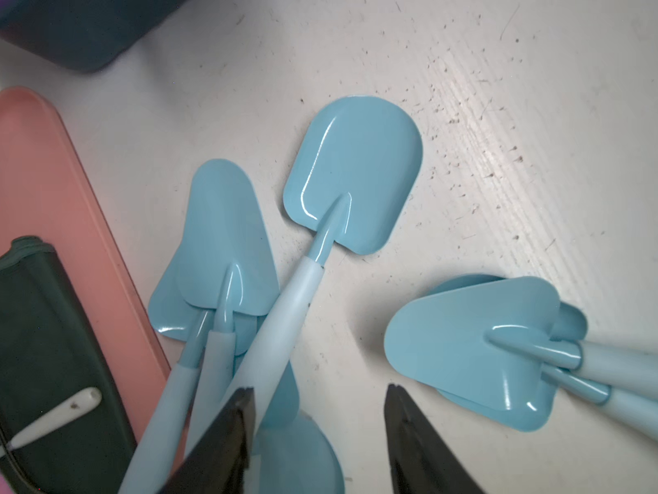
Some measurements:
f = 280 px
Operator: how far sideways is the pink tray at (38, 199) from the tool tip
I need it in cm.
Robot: 22.3 cm left
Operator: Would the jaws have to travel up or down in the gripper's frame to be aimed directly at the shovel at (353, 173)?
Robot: up
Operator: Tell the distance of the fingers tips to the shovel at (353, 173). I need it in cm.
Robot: 12.3 cm
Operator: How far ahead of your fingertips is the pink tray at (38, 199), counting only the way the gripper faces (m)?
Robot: 0.148 m
